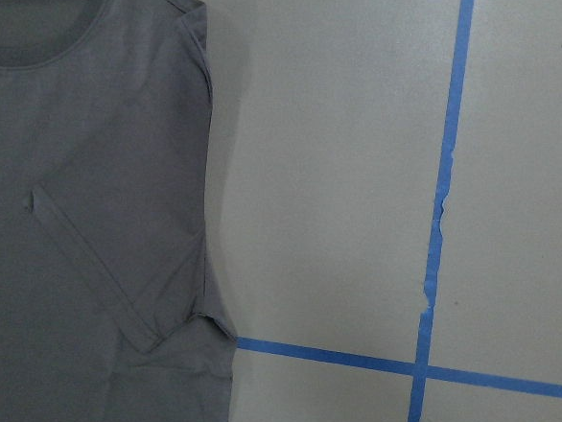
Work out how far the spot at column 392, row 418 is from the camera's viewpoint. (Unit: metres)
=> 0.351 metres
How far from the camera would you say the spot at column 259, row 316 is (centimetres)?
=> 36.7 centimetres
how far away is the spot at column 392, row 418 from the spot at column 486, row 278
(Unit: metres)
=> 0.133 metres
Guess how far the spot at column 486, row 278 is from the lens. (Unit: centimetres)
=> 34.3 centimetres
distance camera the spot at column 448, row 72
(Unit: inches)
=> 13.8 inches
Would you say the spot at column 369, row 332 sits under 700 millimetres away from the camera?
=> yes
